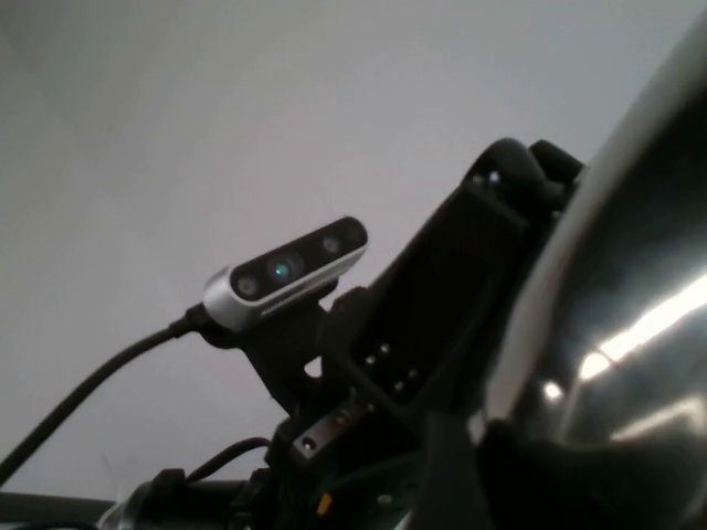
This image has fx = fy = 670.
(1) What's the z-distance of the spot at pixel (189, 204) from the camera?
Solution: 0.806 metres
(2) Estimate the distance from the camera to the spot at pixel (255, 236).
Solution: 0.773 metres
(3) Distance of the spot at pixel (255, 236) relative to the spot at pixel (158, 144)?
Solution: 0.178 metres
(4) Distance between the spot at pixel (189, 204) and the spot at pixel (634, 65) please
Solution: 0.502 metres
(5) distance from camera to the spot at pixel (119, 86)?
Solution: 0.845 metres
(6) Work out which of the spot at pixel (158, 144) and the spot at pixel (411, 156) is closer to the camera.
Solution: The spot at pixel (411, 156)
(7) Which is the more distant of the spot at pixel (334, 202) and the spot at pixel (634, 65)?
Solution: The spot at pixel (334, 202)
